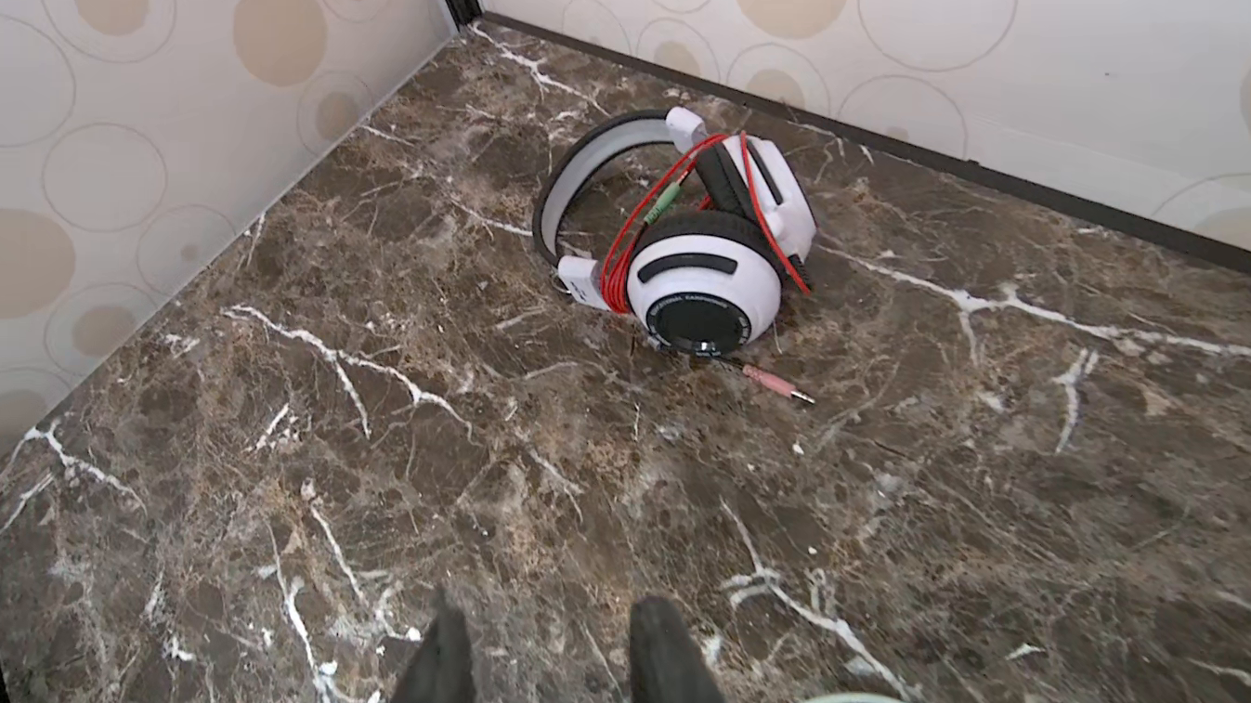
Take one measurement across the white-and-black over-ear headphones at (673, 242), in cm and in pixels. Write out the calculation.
Real span ~ 13.2 cm
Opposite edges: (634, 316), (731, 135)
Span in the image = sqrt((731 - 634)**2 + (316 - 135)**2) = 205 px
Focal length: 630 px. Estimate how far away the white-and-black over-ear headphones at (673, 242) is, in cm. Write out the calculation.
Distance = focal length * real span / span in the image = 630 * 13.2 / 205 = 40.6 cm
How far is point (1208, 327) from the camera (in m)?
0.366
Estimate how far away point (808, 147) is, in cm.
52.0
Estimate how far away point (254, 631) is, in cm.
42.2
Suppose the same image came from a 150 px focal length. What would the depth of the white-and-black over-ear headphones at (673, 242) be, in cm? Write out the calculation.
Distance = focal length * real span / span in the image = 150 * 13.2 / 205 = 9.7 cm
